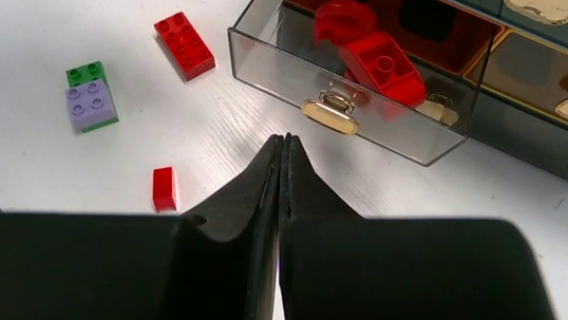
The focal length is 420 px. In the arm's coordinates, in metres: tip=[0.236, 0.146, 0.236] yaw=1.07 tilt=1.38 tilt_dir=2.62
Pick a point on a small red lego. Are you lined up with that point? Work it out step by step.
Small red lego: at (342, 21)
Going straight down, the gripper lands at: (265, 243)
Error right in the image ≈ 0.049 m
Error up in the image ≈ 0.146 m
Image right, in the arm's axes = (cos(yaw), sin(yaw)) = (cos(1.07), sin(1.07)) = (0.480, 0.877)
Image up, in the arm's axes = (-sin(yaw), cos(yaw)) = (-0.877, 0.480)
Move = error right × image right + error up × image up = 0.049 × (0.480, 0.877) + 0.146 × (-0.877, 0.480) = (-0.105, 0.113) m
Goal = tip + move = (0.236, 0.146) + (-0.105, 0.113) = (0.131, 0.259) m
Distance to move = √((-0.105)² + 0.113²) = 0.154 m
Lined up (within 0.02 m)? 0.154 ≥ 0.02, so no
